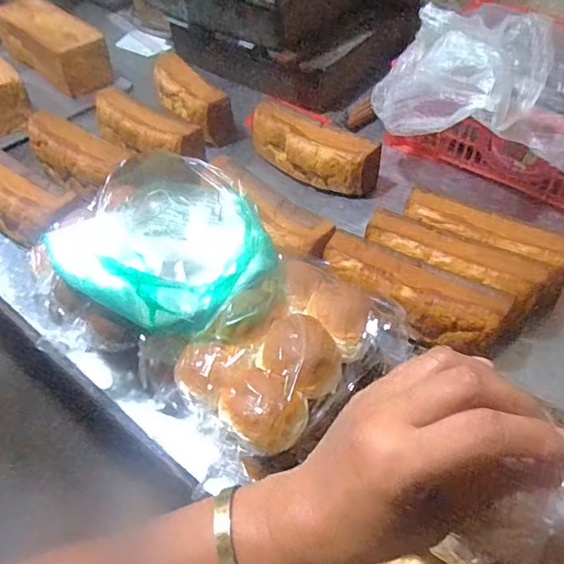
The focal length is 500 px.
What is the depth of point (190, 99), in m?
0.836
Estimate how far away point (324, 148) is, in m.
0.753
